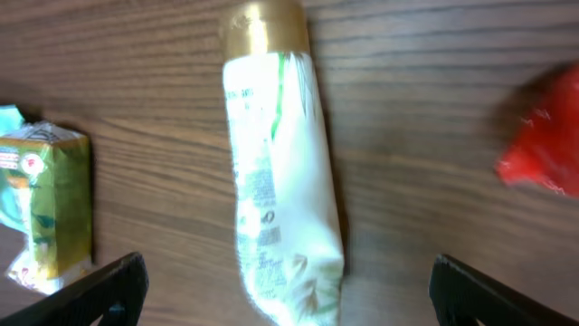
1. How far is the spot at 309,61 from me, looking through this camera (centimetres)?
Depth: 15.0 cm.
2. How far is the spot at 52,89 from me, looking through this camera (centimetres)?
Depth: 24.3 cm.
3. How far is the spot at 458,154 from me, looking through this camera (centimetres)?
Depth: 16.7 cm.
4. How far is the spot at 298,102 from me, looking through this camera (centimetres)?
Depth: 14.5 cm.
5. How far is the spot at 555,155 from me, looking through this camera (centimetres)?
Depth: 12.8 cm.
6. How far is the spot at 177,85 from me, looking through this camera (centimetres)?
Depth: 20.9 cm.
